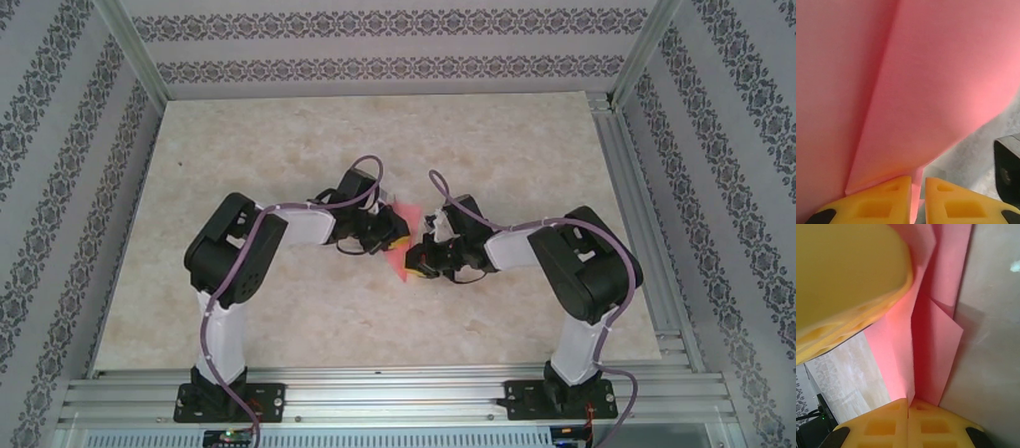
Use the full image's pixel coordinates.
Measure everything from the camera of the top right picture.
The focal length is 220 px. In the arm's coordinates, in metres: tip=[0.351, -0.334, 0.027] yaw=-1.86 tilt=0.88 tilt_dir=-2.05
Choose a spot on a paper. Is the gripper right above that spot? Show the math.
Paper: at (909, 55)
Going straight down, the gripper lands at: (869, 151)
Gap right in the image ≈ 0.033 m
Gap up in the image ≈ 0.041 m
Image right, in the arm's axes = (cos(yaw), sin(yaw)) = (cos(-1.86), sin(-1.86)) = (-0.285, -0.958)
Image up, in the arm's axes = (-sin(yaw), cos(yaw)) = (0.958, -0.285)
Move = gap right · image right + gap up · image up = 0.033 · (-0.285, -0.958) + 0.041 · (0.958, -0.285) = (0.030, -0.043) m
New position = tip + move = (0.351, -0.334) + (0.030, -0.043) = (0.381, -0.377) m
Distance to move = √(0.030² + (-0.043)²) = 0.052 m
Lined up (within 0.02 m)? 0.052 ≥ 0.02, so no
